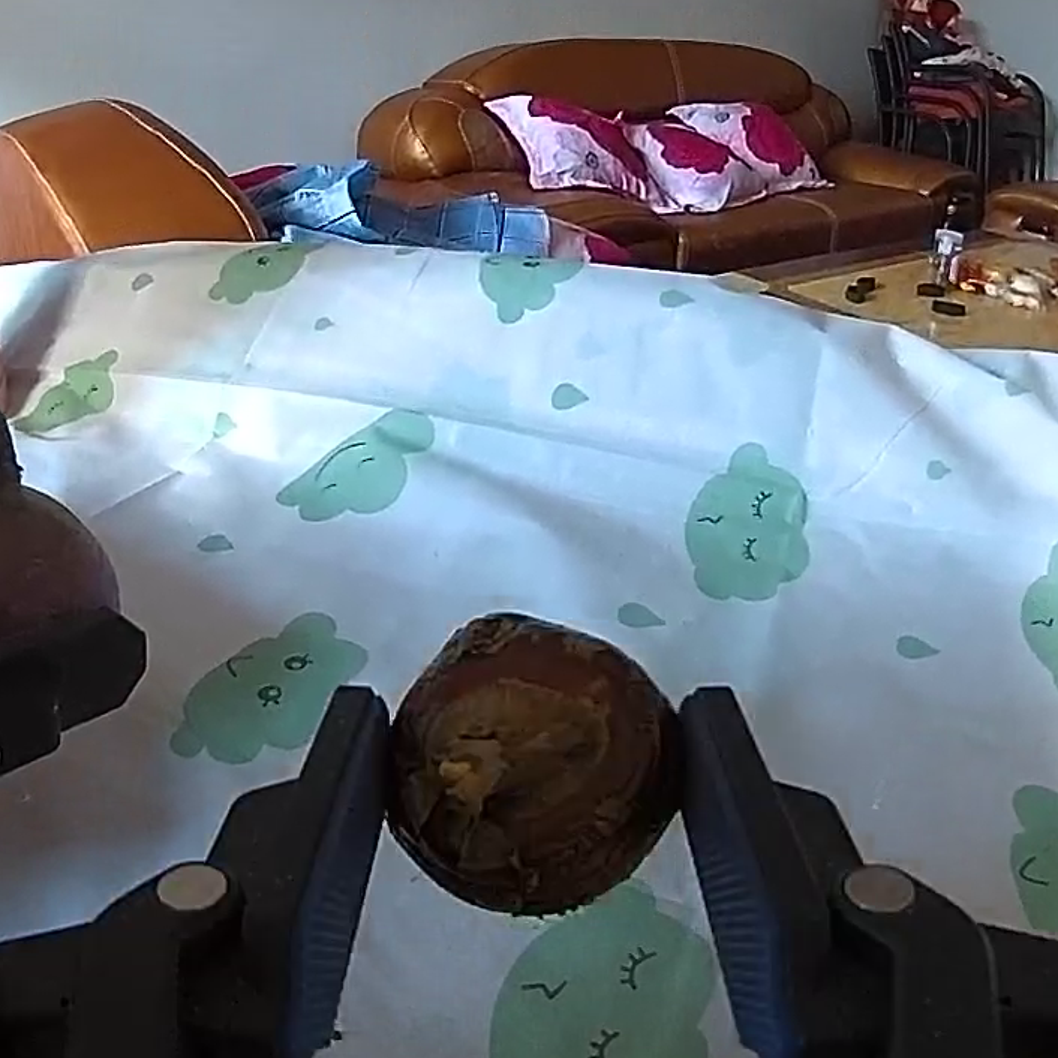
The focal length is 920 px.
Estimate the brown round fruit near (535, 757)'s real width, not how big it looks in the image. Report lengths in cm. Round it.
Probably around 4 centimeters.
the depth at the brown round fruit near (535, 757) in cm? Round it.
Around 11 centimeters.
